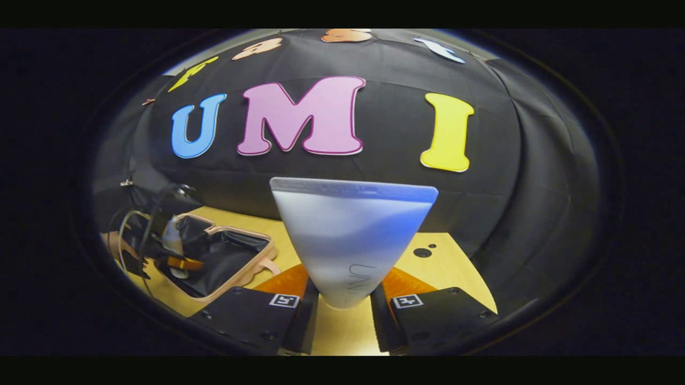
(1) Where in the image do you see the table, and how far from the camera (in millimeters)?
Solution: (449, 267), 330 millimetres
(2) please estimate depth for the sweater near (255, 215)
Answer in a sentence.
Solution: I can't find the sweater in this picture.
